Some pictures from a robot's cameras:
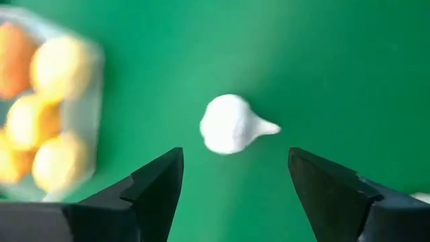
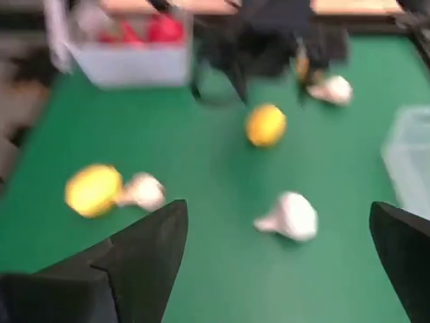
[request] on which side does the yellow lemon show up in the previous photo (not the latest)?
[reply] Left
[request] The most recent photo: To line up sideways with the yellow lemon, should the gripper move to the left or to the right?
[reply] Left
